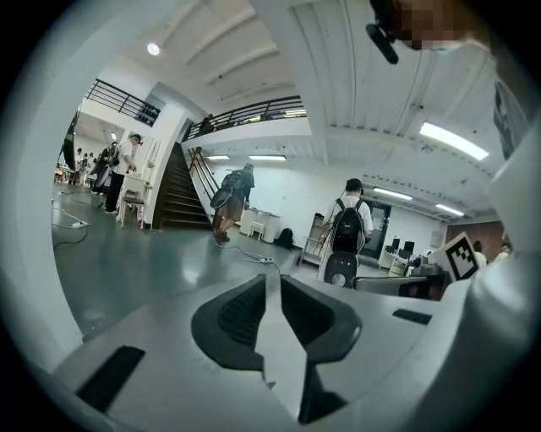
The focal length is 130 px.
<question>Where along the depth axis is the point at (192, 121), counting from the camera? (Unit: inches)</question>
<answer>194.8 in</answer>
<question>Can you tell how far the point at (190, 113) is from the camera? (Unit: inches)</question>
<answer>187.1 in</answer>
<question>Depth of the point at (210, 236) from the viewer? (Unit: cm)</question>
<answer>237.7 cm</answer>
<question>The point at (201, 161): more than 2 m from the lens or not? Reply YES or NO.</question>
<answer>YES</answer>
